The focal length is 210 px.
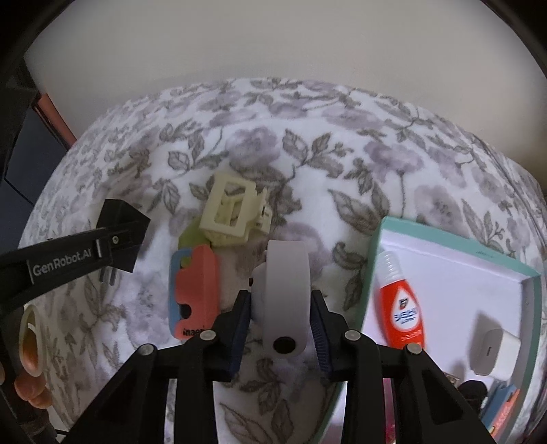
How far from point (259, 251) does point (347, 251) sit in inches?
2.67

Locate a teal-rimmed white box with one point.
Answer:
(379, 246)

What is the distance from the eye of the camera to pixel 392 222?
0.128 m

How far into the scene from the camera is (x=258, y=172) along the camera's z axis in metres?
0.195

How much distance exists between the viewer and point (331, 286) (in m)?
0.145

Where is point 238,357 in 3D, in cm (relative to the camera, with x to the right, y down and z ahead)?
(-1.5, 4.7, 7.4)

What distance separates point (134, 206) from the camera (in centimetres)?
20.2

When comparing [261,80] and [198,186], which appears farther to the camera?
[261,80]

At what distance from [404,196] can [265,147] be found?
150 mm

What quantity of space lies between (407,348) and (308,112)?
0.865 feet

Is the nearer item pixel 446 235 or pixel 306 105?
pixel 446 235

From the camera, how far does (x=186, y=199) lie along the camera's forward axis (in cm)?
19.4

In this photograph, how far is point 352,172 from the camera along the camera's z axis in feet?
0.601

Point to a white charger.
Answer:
(492,348)

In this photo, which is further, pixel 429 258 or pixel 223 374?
pixel 429 258

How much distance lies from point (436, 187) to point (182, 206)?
0.260m

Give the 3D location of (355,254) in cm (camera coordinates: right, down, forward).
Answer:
(5.9, 1.0, 15.2)

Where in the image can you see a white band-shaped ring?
(285, 294)

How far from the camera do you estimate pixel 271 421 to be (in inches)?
4.24

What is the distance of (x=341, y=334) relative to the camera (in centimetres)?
7.8
